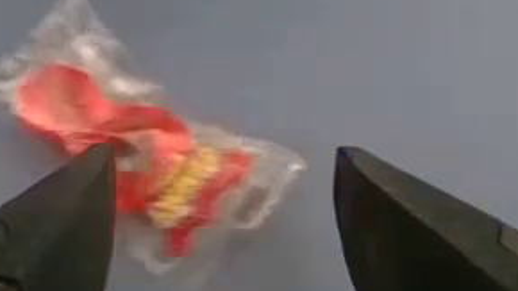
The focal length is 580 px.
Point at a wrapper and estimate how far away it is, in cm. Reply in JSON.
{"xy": [202, 177], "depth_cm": 13.0}
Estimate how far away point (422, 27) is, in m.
0.161
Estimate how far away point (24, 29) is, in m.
0.153
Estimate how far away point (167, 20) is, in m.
0.157
